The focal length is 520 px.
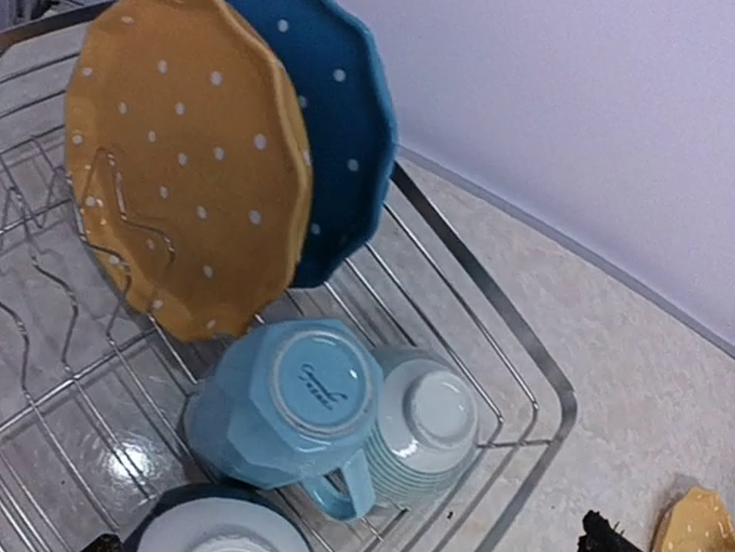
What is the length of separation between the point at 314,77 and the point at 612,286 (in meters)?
0.48

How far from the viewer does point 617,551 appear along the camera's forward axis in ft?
0.25

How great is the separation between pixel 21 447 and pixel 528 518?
15.11 inches

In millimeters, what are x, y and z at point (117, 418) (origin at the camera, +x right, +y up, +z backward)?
(-152, -85, -285)

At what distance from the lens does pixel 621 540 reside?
8.0 cm

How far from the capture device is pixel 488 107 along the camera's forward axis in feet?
1.58

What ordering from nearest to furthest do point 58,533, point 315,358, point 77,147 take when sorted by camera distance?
point 315,358
point 58,533
point 77,147

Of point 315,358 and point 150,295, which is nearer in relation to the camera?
point 315,358

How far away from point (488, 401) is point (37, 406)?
0.34 m

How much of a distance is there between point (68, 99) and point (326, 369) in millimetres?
232

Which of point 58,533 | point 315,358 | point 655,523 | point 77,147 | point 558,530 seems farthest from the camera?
point 655,523

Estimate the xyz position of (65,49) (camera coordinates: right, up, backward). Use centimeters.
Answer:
(-26.5, 20.6, -38.3)

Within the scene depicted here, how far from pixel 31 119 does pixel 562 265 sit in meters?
0.54

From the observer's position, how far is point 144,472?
278 millimetres

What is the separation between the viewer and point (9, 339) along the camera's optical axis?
27.0 centimetres

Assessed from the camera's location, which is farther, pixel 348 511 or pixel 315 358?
pixel 348 511

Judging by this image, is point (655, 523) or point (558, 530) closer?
point (558, 530)

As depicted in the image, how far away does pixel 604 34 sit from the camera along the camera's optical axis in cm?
38.7

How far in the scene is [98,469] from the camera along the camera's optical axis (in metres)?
0.27

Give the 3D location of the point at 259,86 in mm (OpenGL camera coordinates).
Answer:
(-47, 83, -216)

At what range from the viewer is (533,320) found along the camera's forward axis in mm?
497

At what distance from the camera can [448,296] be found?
0.46 m

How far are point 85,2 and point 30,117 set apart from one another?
0.570 ft
